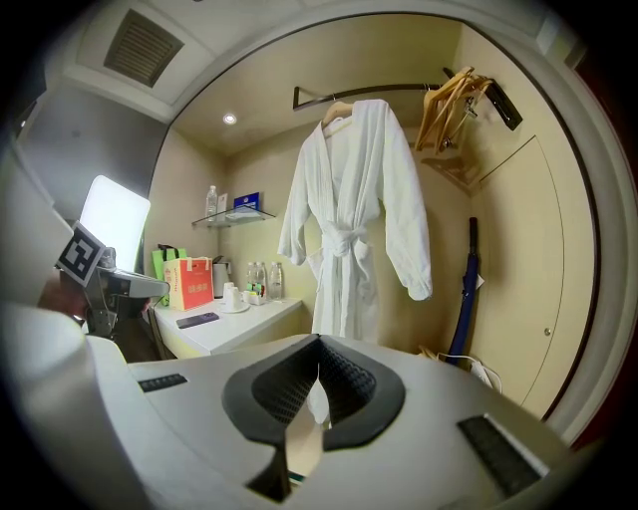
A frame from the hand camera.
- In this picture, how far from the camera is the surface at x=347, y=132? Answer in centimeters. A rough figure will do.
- 46cm from the camera.
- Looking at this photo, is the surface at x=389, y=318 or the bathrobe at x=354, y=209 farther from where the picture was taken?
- It would be the surface at x=389, y=318.
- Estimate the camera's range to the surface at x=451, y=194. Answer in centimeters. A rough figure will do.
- I'd say 56cm.
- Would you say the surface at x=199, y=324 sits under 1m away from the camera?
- Yes.
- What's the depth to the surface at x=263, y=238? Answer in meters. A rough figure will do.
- I'd say 0.91m.
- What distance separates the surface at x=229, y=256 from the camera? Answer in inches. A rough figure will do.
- Depth: 40in.
